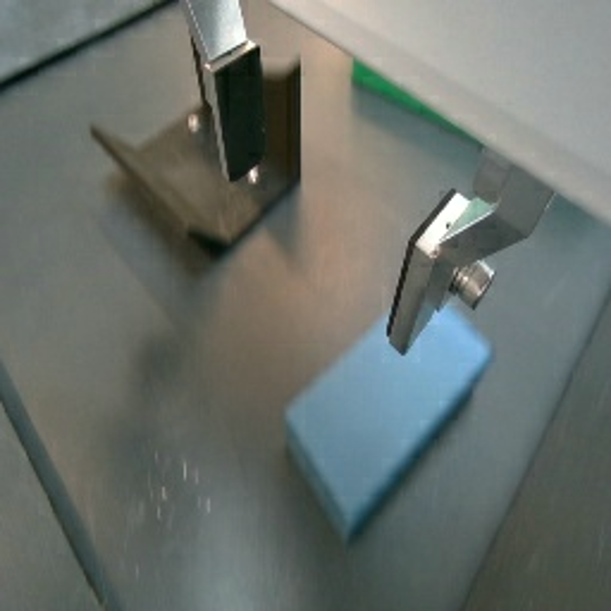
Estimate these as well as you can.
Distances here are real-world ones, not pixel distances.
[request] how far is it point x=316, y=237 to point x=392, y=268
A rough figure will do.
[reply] Around 0.06 meters.
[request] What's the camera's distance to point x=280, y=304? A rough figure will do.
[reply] I'd say 0.25 meters.
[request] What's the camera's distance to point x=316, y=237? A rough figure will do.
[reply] Point x=316, y=237 sits about 0.27 meters away.
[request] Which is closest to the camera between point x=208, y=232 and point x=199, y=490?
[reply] That would be point x=199, y=490.
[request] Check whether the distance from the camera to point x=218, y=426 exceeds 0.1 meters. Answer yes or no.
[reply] Yes.
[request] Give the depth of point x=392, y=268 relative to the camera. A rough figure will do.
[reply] Approximately 0.26 meters.
